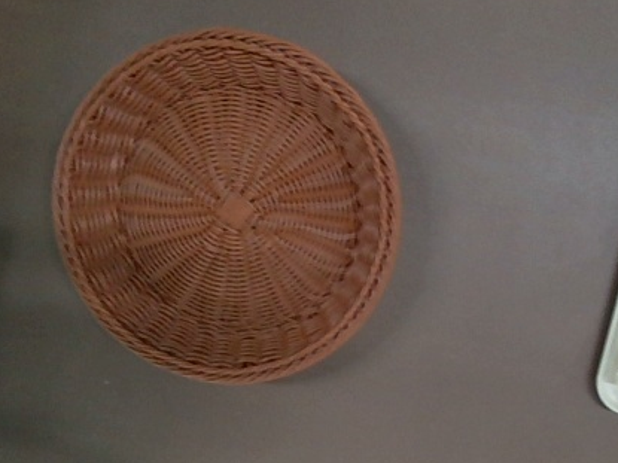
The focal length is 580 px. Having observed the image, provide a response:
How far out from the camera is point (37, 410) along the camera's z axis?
596mm

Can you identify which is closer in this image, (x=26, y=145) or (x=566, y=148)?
(x=566, y=148)

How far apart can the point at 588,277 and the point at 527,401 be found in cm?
13.2

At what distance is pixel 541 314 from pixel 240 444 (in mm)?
321

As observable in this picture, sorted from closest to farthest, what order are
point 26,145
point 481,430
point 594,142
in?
point 594,142 → point 481,430 → point 26,145

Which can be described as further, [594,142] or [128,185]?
[128,185]

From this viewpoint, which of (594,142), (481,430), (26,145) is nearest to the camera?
(594,142)

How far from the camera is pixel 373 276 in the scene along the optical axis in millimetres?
480

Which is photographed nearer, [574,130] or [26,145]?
[574,130]

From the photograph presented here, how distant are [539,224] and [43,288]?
47.5 cm

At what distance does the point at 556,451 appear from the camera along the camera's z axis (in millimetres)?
525

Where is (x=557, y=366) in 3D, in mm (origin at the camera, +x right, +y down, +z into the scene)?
(237, 129, 519)

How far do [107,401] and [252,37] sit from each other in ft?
1.22

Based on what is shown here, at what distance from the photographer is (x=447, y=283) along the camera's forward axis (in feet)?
1.73

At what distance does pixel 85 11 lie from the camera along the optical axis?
21.94 inches

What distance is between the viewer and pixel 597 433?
51.8 centimetres

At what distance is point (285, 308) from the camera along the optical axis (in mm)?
535

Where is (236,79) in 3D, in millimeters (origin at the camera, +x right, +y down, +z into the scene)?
(-61, -129, 520)

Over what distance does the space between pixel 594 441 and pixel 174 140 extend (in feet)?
1.60

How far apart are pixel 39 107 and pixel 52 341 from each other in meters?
0.22

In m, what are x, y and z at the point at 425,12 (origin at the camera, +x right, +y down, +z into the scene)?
(0.102, -0.190, 0.514)

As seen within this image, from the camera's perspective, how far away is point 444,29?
1.682 ft

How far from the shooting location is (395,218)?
472 millimetres
